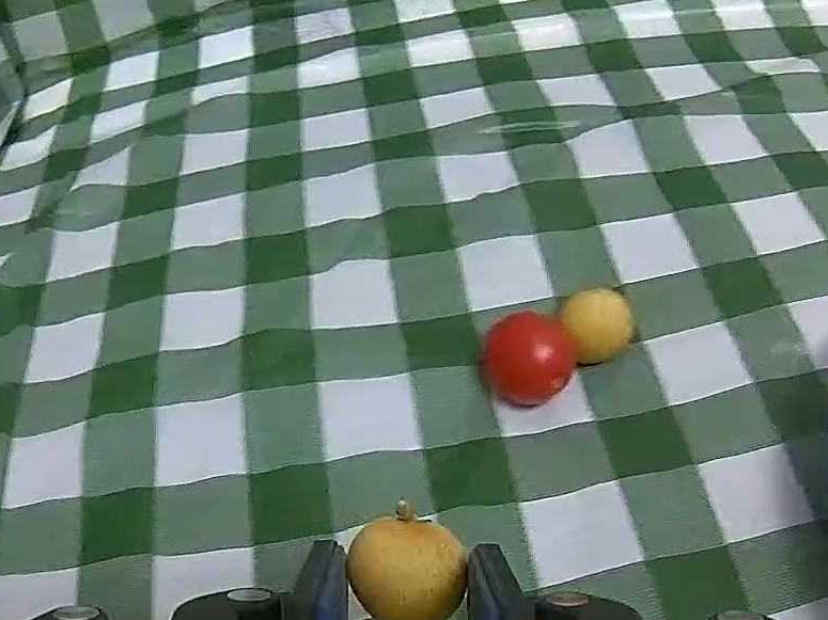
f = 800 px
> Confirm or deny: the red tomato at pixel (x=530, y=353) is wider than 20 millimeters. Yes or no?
Yes
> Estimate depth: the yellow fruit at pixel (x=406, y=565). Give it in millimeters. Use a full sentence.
From the lens, the yellow fruit at pixel (x=406, y=565) is about 148 millimeters away.
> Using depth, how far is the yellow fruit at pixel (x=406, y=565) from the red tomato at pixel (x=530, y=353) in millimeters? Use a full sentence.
The yellow fruit at pixel (x=406, y=565) and the red tomato at pixel (x=530, y=353) are 140 millimeters apart.
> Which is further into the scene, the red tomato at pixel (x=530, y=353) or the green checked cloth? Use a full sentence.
Between the red tomato at pixel (x=530, y=353) and the green checked cloth, the greater distance from the camera belongs to the green checked cloth.
